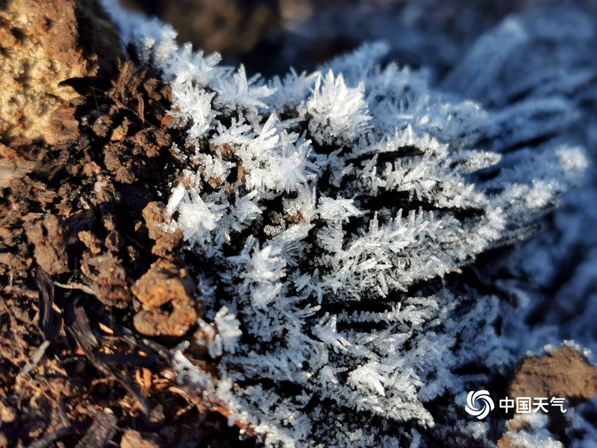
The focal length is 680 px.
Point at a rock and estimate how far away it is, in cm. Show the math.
Pixel: (49, 244)
Edges: (41, 219), (57, 273)
Apparent span = sqrt((57 - 41)^2 + (273 - 219)^2) = 56 px
Real span: about 1.2 cm
Distance = focal length * real span / apparent span = 680 * 1.2 / 56 = 14.6 cm
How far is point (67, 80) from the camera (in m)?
0.159
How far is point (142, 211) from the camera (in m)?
0.153
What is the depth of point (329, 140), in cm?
17.0
